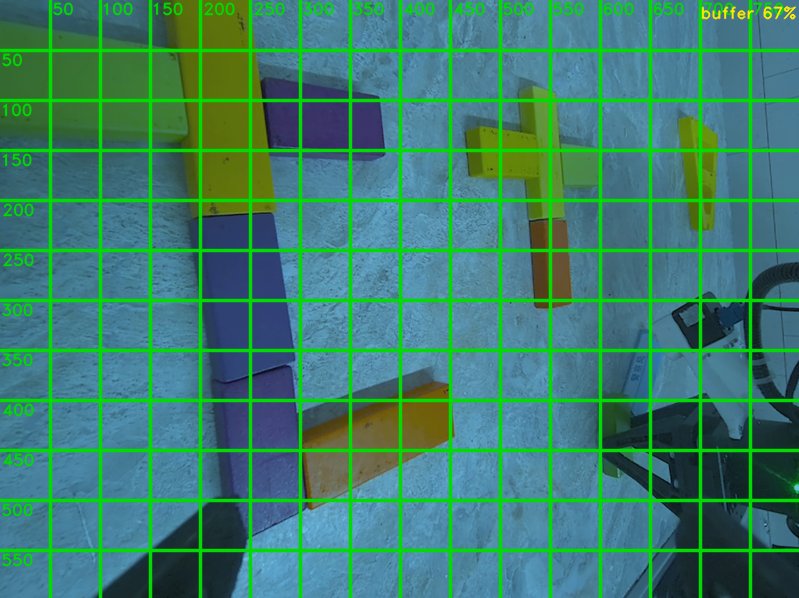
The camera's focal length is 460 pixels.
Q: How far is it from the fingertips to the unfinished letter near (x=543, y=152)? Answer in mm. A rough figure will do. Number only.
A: 268
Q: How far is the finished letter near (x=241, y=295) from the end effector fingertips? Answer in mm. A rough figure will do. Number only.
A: 125
